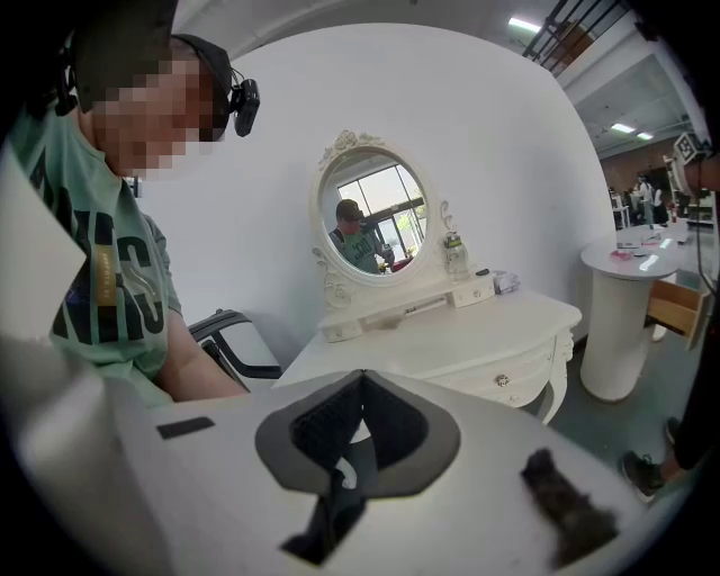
nearest to cam (the spot at (272, 218)|the spot at (304, 332))	spot at (272, 218)
the spot at (280, 201) camera depth (millimeters)	731
range to the spot at (316, 196) (millimeters)	698
